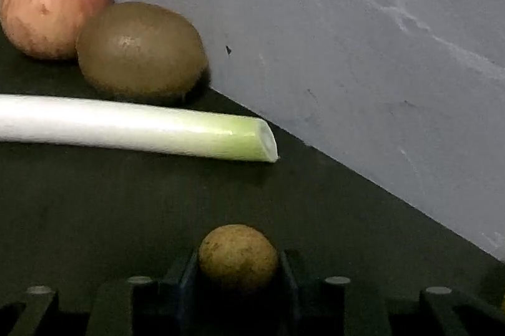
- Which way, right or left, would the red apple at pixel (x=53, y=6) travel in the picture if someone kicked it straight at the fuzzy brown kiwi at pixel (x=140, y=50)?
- Right
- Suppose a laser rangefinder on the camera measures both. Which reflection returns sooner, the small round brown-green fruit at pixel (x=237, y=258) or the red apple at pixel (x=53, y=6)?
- The small round brown-green fruit
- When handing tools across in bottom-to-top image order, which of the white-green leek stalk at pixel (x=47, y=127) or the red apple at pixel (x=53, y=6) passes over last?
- The red apple
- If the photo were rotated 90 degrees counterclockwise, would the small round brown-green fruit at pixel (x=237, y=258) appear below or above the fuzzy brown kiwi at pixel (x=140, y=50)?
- Above
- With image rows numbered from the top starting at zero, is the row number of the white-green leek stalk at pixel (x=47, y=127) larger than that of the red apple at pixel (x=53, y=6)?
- Yes
